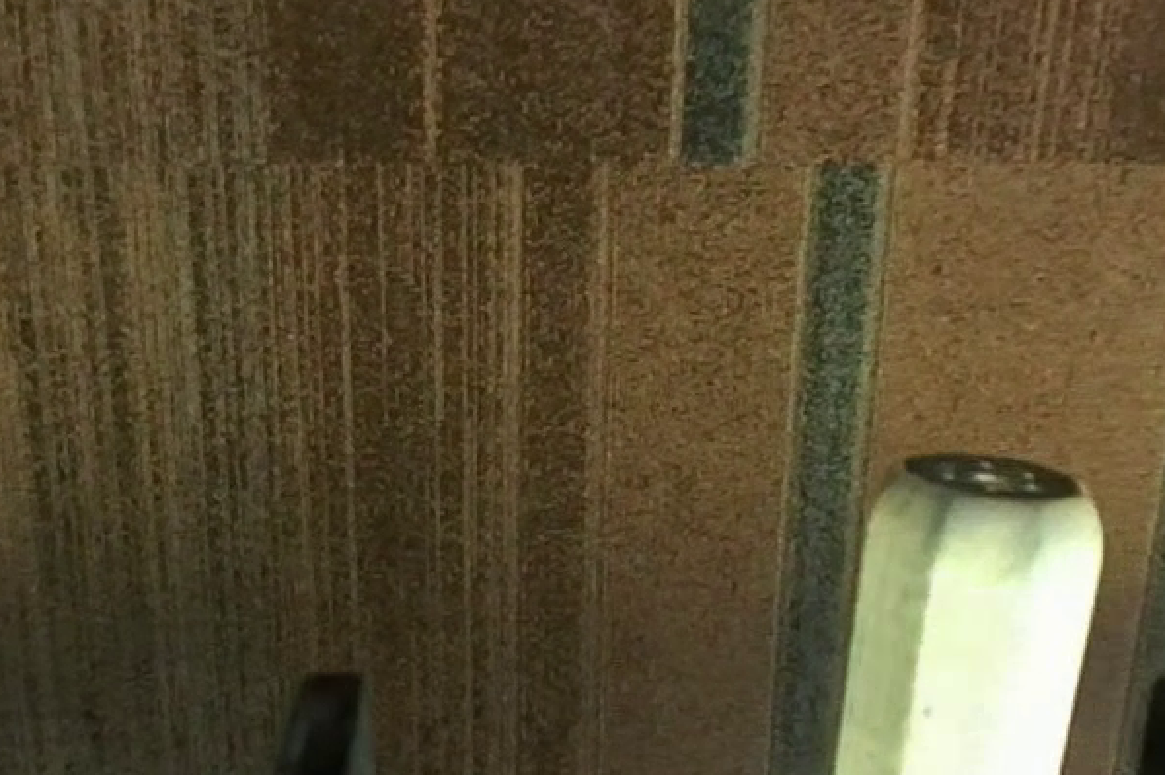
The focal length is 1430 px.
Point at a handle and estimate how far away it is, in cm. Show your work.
Location: (965, 740)
Endpoints: (838, 739), (1061, 767)
Span in the image = sqrt((1061 - 838)^2 + (767 - 739)^2) = 225 px
True span ≈ 3.4 cm
Depth = focal length * true span / span in the image = 1430 * 3.4 / 225 = 21.6 cm
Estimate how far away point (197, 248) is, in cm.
94.5
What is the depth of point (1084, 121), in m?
1.00
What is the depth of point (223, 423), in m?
0.99
